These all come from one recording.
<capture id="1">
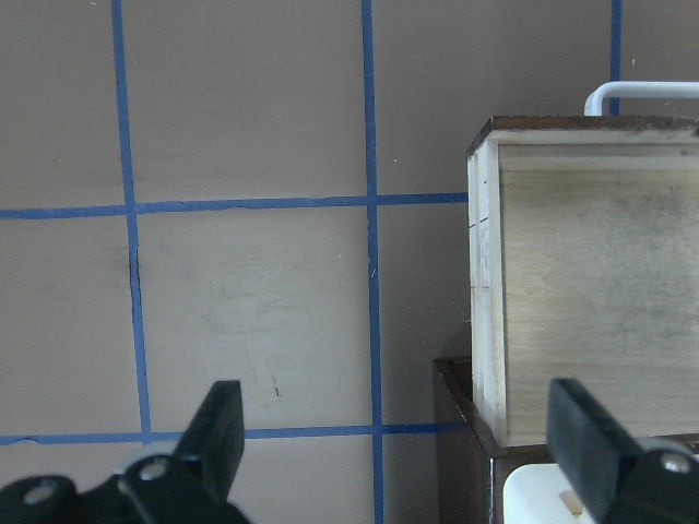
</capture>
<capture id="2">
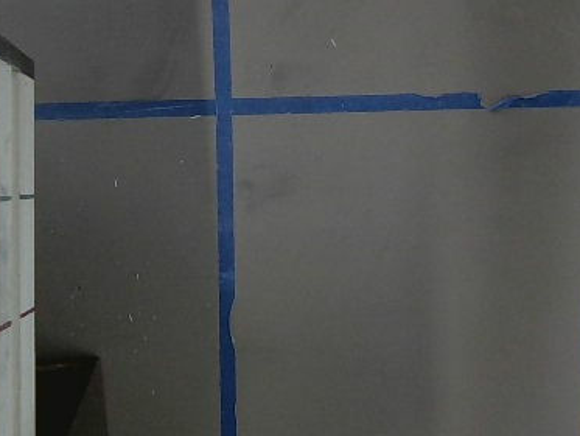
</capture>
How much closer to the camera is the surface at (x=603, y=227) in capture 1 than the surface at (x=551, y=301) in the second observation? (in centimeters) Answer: 6.7 cm
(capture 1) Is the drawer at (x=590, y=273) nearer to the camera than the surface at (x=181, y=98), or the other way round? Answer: the drawer at (x=590, y=273)
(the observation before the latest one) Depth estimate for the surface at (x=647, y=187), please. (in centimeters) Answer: 40.6 cm
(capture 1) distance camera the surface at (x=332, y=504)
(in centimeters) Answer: 53.5 cm
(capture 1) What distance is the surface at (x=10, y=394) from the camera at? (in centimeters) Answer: 52.2 cm
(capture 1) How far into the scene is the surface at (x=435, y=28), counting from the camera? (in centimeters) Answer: 49.3 cm
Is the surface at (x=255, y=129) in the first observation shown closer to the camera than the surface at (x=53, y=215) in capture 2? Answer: no
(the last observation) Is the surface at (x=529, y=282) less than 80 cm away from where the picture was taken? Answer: yes
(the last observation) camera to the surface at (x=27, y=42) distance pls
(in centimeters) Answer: 40.9 cm
